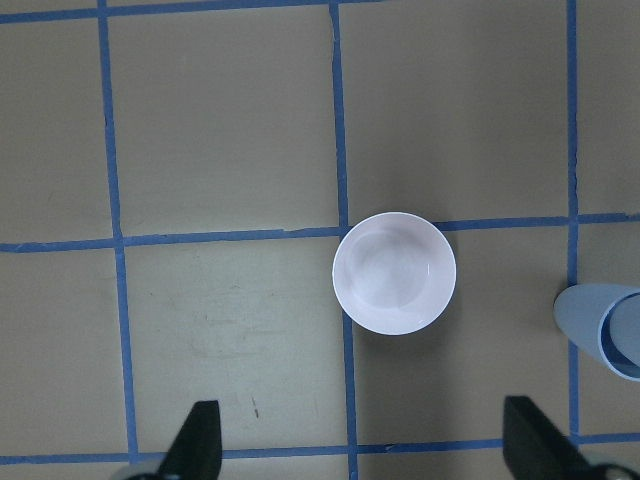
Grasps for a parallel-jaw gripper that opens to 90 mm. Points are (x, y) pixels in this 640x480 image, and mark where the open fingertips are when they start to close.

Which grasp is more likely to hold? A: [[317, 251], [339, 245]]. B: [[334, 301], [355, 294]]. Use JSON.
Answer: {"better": "B", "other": "finger_hits_object"}

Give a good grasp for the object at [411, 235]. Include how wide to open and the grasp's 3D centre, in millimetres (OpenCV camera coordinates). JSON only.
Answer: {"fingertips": [[406, 249], [463, 270]], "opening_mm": 63, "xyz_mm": [114, 21, 475]}

